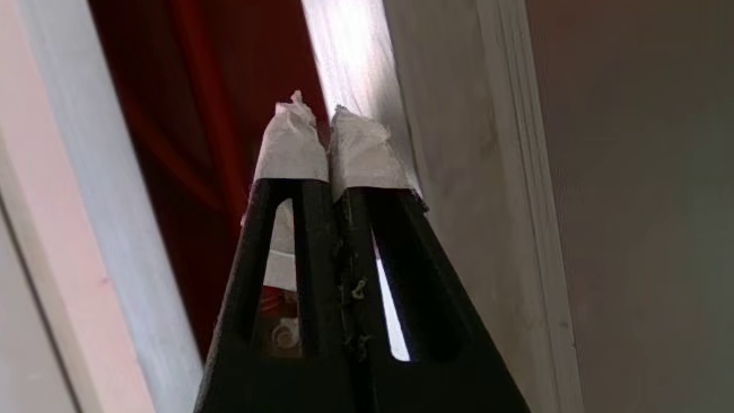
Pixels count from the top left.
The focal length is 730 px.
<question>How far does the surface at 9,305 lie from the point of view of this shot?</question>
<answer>24.3 in.</answer>
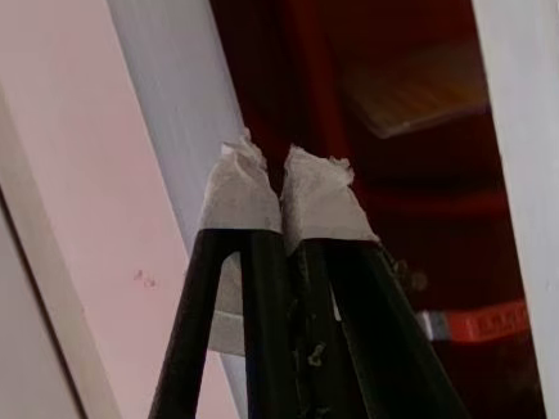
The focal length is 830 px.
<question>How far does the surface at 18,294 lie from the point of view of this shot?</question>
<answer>21.7 in.</answer>
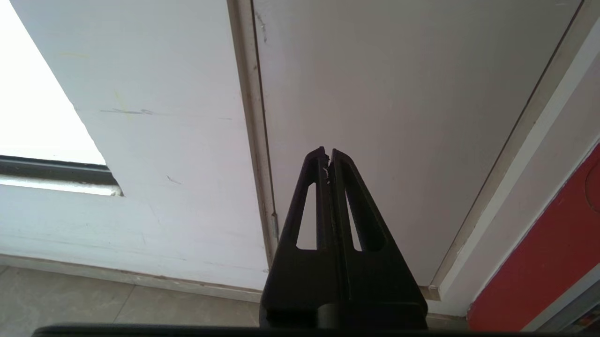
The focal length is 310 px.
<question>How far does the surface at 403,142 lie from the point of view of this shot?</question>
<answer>25.4 in.</answer>
